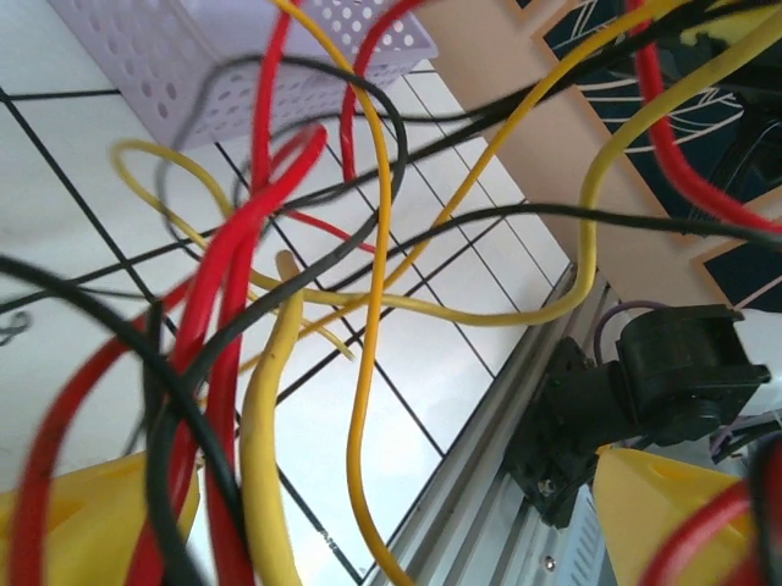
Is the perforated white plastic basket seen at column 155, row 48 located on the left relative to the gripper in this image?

yes

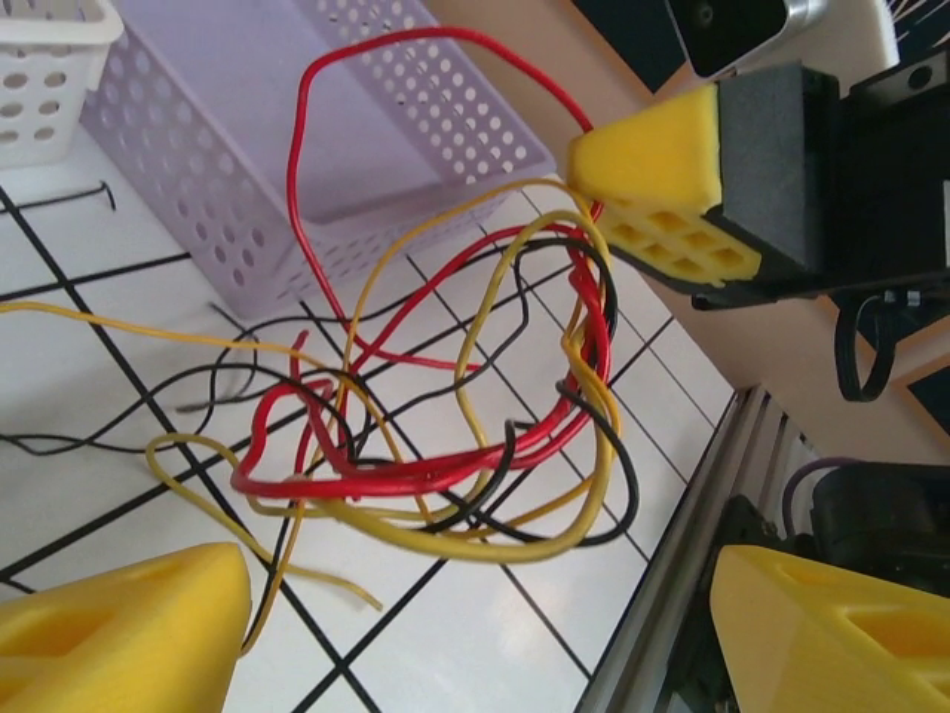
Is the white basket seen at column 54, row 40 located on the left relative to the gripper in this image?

yes

